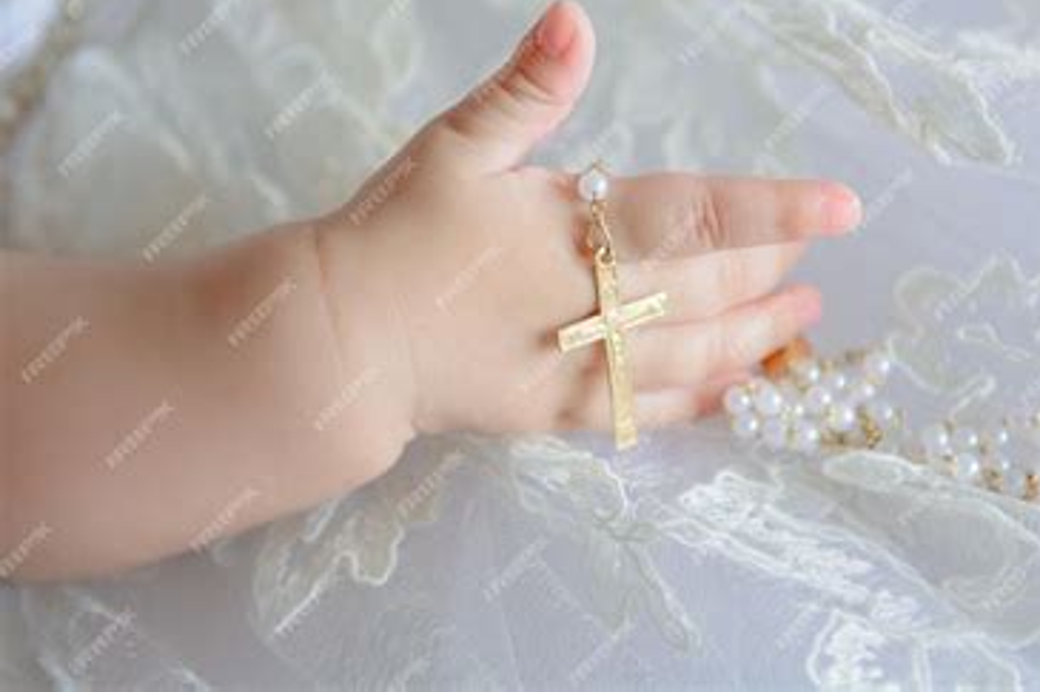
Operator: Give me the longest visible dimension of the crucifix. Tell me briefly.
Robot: around 1.8 in
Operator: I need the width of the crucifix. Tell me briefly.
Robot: Something like 0.7 in.
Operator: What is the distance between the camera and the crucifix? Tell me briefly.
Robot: Roughly 16.0 in.
